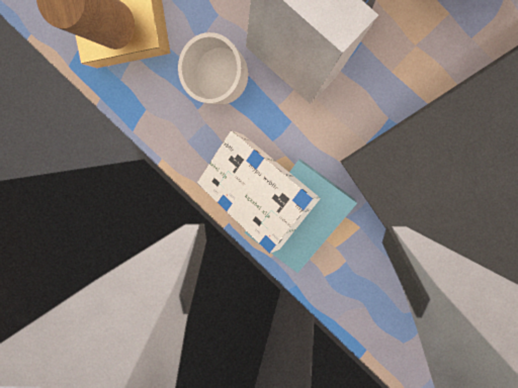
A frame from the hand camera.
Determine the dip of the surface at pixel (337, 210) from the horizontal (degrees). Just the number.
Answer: 0
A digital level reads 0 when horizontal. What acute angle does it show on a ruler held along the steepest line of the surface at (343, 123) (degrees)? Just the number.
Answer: 0
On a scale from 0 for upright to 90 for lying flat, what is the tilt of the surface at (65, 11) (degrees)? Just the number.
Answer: 90
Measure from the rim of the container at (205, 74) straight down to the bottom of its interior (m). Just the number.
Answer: 0.027
